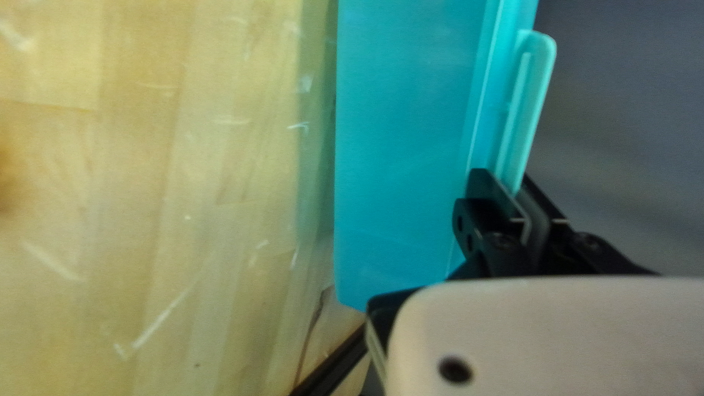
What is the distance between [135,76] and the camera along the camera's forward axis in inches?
4.84

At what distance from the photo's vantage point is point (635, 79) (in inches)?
21.94

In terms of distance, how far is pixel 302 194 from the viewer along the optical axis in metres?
0.239

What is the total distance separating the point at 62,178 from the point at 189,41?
0.061 m

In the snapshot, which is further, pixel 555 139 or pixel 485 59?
pixel 555 139

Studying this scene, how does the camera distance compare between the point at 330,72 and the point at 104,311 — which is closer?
the point at 104,311

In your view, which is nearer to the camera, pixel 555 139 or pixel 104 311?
pixel 104 311

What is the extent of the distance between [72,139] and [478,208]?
5.18 inches

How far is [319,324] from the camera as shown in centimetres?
33.7

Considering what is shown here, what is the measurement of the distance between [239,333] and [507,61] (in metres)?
0.198

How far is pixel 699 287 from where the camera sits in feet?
0.259

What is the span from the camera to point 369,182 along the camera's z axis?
0.595ft

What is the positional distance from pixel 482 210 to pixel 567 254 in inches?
1.21

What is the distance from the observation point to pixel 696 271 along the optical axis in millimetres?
539

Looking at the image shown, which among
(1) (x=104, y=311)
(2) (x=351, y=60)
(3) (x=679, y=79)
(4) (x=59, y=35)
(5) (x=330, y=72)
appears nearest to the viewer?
(4) (x=59, y=35)

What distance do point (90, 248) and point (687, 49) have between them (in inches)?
28.31

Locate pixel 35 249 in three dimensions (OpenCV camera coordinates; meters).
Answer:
(-0.091, 0.017, 0.112)

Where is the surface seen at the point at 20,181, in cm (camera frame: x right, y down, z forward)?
(-8.8, -0.3, 10.4)

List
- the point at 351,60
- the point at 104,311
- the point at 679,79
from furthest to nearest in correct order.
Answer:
1. the point at 679,79
2. the point at 351,60
3. the point at 104,311

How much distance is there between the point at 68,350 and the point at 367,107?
14.4 centimetres

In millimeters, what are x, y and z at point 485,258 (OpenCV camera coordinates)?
(40, 19, 110)

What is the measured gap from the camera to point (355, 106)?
17.3cm

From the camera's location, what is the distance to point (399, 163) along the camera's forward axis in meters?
0.170
